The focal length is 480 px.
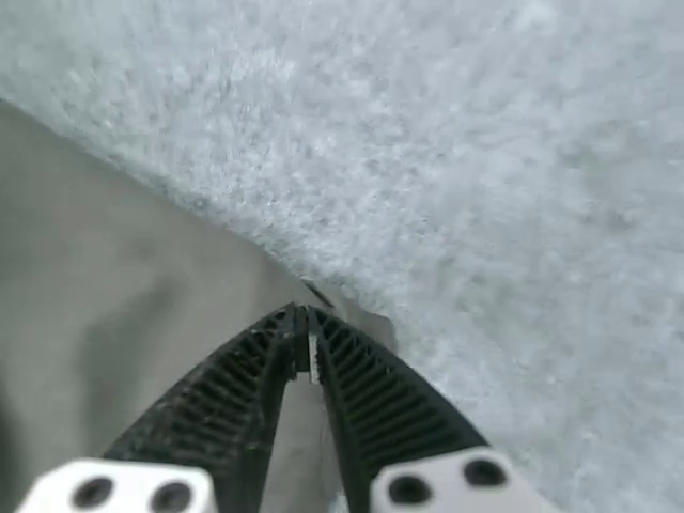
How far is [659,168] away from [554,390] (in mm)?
101

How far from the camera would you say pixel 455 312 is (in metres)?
0.199

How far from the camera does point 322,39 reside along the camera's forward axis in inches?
7.15

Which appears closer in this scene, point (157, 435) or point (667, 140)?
point (157, 435)

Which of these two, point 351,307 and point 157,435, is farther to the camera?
point 351,307

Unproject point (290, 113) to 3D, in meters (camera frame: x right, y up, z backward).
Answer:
(-0.017, 0.051, -0.184)

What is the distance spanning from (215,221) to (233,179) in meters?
0.018

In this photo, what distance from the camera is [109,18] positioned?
0.175 m

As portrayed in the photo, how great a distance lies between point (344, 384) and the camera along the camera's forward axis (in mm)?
102

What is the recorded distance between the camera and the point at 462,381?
202 millimetres

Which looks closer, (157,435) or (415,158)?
(157,435)

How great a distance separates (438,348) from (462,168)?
0.074m

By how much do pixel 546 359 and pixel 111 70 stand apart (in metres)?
0.205

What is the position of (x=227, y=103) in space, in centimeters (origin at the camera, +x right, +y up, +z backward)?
(-4.0, 5.5, -18.1)

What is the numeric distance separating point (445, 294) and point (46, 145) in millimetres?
161

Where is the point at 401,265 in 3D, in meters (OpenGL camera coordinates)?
(0.026, -0.006, -0.194)

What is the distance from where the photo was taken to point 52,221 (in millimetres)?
173

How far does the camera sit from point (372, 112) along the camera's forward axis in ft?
0.611

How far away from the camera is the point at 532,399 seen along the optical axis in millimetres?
206

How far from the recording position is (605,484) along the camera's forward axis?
0.213 meters

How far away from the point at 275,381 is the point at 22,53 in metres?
0.154
